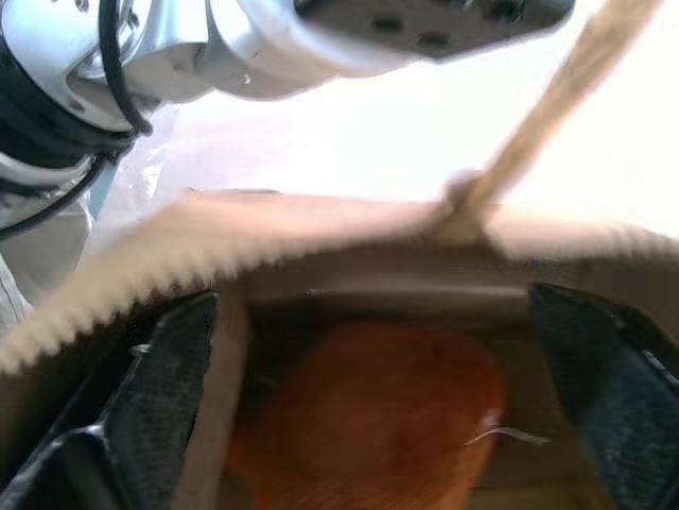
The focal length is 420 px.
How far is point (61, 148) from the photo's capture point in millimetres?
165

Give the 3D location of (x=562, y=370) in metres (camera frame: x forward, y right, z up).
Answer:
(0.087, 0.048, -0.024)

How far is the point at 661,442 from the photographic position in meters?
0.06

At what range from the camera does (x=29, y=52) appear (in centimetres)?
13.6

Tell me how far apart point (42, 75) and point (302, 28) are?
0.10 m

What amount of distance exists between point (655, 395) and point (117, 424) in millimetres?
80

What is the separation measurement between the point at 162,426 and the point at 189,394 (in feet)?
0.03

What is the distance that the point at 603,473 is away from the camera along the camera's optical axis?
0.08 metres

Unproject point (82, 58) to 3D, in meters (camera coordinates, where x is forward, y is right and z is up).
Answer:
(0.131, -0.079, 0.062)

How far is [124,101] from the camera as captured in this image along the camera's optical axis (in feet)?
0.44

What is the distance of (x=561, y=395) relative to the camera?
0.09 metres

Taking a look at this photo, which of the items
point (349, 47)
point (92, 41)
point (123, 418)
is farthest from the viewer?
point (92, 41)

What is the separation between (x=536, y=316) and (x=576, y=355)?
19 millimetres

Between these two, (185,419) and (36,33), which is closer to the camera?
(185,419)

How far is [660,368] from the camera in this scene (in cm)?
6.4

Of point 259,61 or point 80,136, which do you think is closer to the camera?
point 259,61

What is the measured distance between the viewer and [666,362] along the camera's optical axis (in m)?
0.07

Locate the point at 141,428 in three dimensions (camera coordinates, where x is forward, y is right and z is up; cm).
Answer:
(6.3, -2.9, -2.7)

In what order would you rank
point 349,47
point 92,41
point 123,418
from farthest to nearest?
point 92,41, point 349,47, point 123,418

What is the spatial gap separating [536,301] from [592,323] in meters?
0.02

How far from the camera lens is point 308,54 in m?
0.10

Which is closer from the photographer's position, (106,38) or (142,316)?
(142,316)
